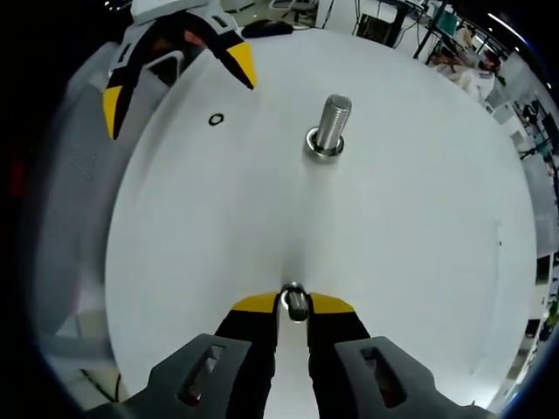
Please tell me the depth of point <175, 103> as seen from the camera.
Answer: ~18.7 centimeters
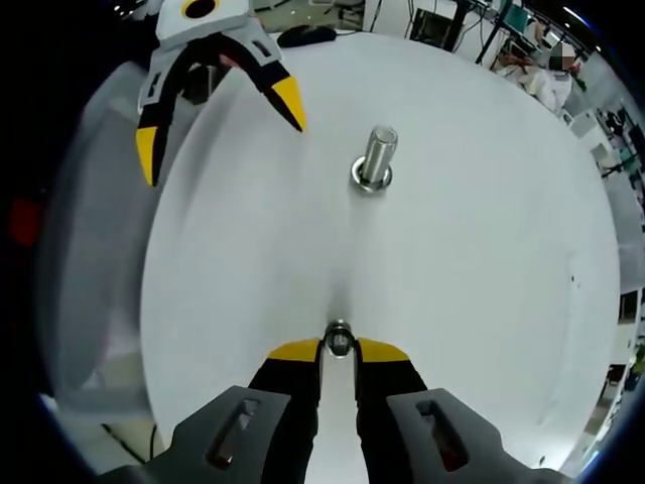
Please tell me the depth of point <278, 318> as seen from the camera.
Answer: ~16.0 centimeters
